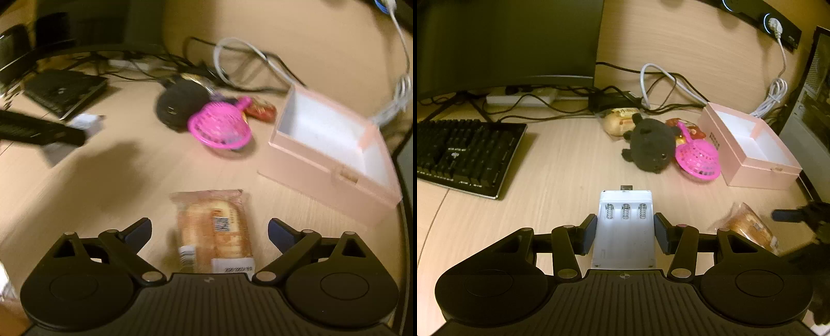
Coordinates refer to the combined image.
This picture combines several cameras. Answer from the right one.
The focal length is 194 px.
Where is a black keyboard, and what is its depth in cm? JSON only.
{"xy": [466, 152], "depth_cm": 21.2}
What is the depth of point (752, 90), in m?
0.419
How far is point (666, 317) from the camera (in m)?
0.039
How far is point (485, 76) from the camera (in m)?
0.252
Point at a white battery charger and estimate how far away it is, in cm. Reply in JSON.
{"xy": [625, 227], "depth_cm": 12.6}
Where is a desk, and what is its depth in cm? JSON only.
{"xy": [562, 166], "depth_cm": 27.2}
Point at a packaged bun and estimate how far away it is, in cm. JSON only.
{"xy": [617, 121], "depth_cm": 32.1}
